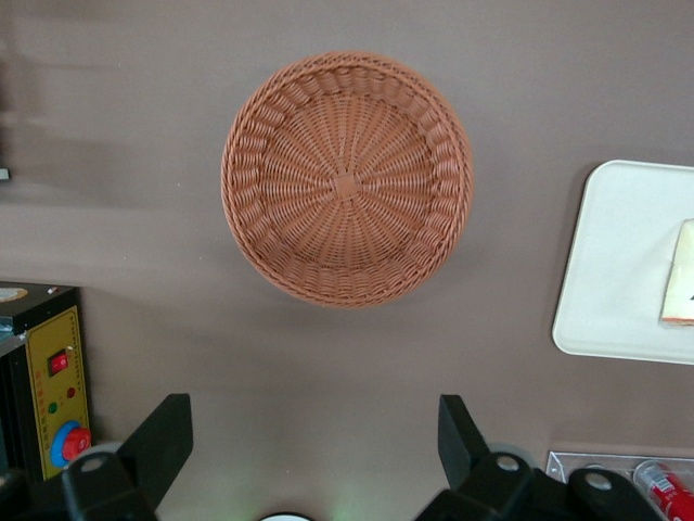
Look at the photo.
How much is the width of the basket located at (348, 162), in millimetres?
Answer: around 290 millimetres
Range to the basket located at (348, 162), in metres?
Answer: around 0.524 metres
